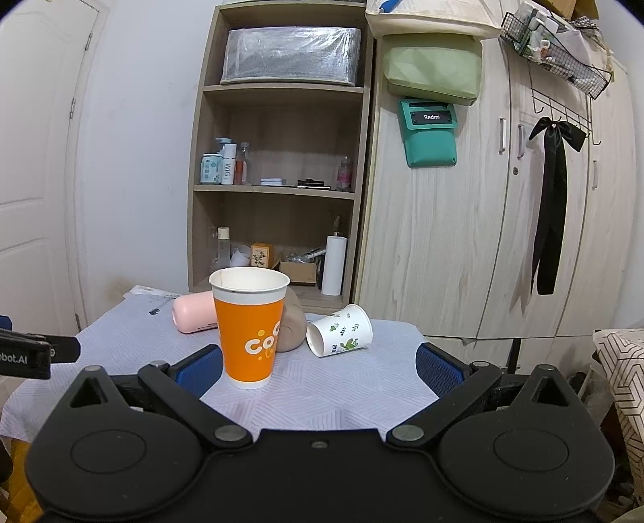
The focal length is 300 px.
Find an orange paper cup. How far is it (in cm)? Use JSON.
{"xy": [250, 326], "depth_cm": 31.2}
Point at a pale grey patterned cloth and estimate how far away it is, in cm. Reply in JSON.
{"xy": [354, 386], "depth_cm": 37.0}
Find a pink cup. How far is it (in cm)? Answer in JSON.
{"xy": [193, 317], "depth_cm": 43.7}
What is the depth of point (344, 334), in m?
0.424
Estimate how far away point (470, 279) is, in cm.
76.0
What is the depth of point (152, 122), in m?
1.040
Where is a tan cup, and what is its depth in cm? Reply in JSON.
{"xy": [292, 328], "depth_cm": 42.0}
